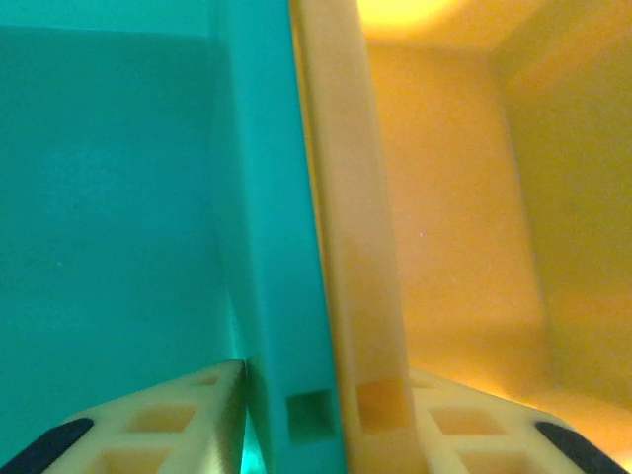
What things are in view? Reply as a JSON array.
["teal bin", "orange-yellow bin", "pale gripper fingers with dark tips"]
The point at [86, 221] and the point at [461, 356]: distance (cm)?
13.7 centimetres
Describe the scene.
Two plastic bins, one teal and one orange-yellow, stand side by side with their rims meeting near the middle. The visible parts of both look empty. Pale gripper fingers with dark tips reach in from the bottom edge of the view.
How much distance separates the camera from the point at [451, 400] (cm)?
7.1 centimetres
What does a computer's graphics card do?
It processes and produces the images shown on a display.
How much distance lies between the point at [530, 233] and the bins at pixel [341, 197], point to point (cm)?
13.5 centimetres
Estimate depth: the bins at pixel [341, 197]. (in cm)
5.4 centimetres
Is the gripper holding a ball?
No, there is no ball in the gripper.
